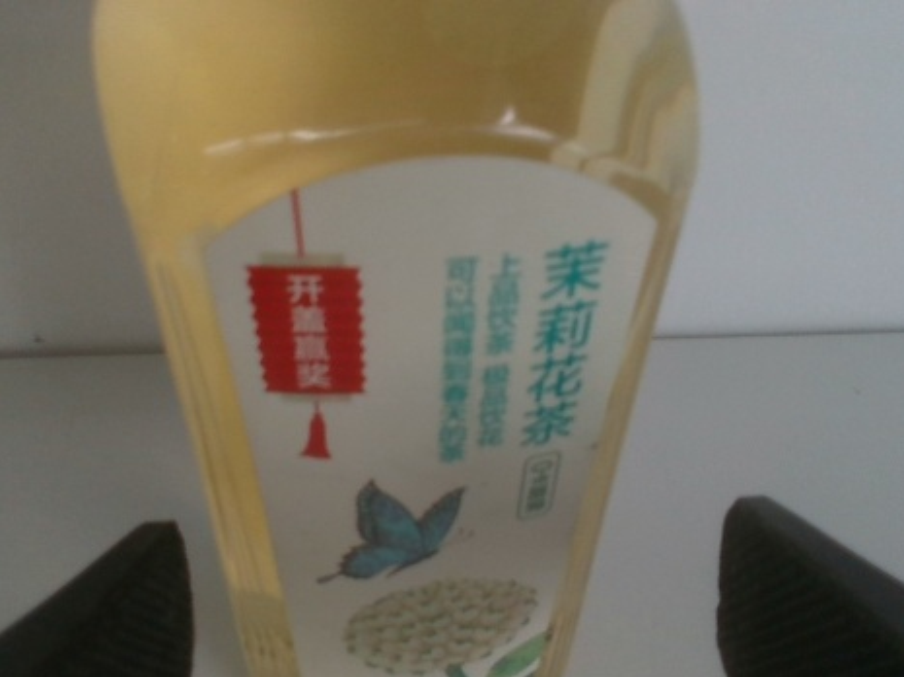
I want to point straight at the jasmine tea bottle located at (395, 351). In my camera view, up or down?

In the picture, up.

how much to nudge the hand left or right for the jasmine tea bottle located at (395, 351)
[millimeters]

From here, 8mm left.

